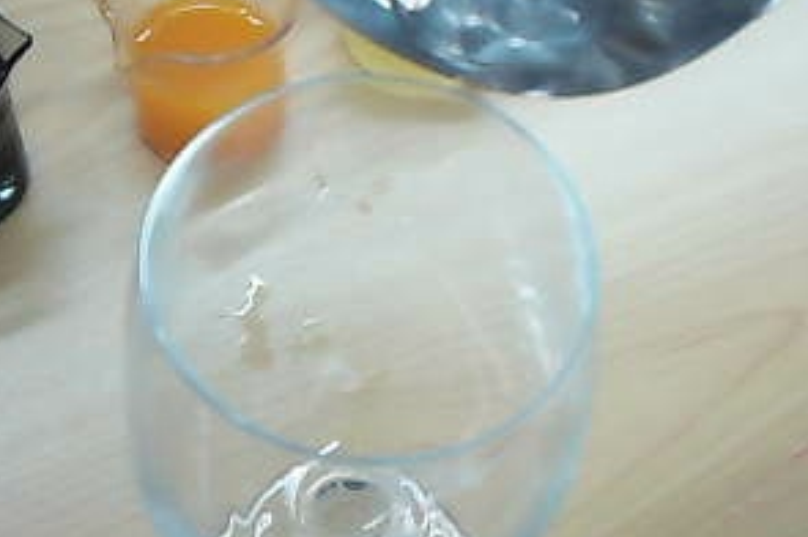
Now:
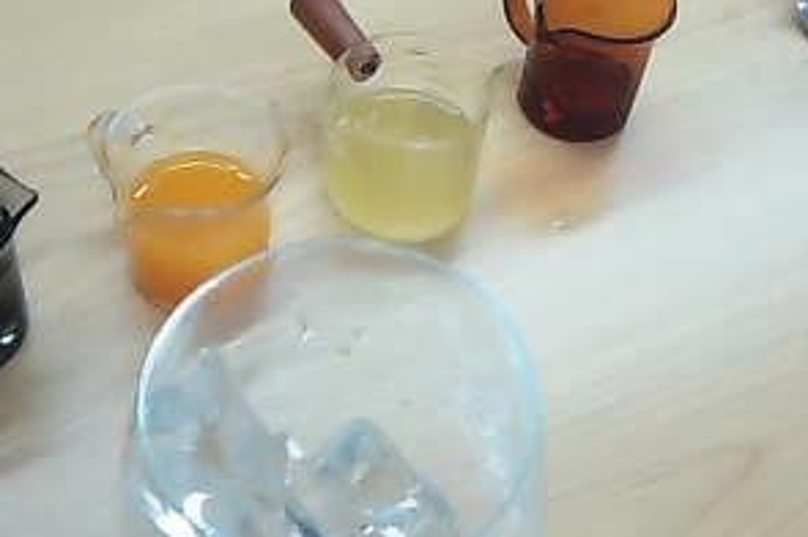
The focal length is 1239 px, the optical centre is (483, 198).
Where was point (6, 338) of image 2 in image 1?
[6, 191]
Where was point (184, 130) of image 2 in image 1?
out of view
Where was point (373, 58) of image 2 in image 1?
out of view
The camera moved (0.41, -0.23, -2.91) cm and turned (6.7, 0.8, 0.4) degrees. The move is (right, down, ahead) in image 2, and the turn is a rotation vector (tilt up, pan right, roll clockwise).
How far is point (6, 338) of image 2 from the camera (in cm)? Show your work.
Match in image 1: (6, 191)
Lens distortion: small
Corrected for the turn = (6, 191) rotated by (-6.7, -0.8, -0.4) degrees = (-17, 340)
Disparity in x = -17 - 6 = -23 px
Pixels from centre = -17 - 483 = -500 px
Depth = (focal length × move right - pixels from centre × move ahead) / disparity = (1239 × 0.41 - (-500) × (-2.91)) / (-23) = (507.99 - 1455) / (-23) = -947.01 / (-23) = 41.2 cm
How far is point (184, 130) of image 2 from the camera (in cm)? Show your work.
Match in image 1: out of view, so can't triangulate
Estimated depth ≈ 43.6 cm
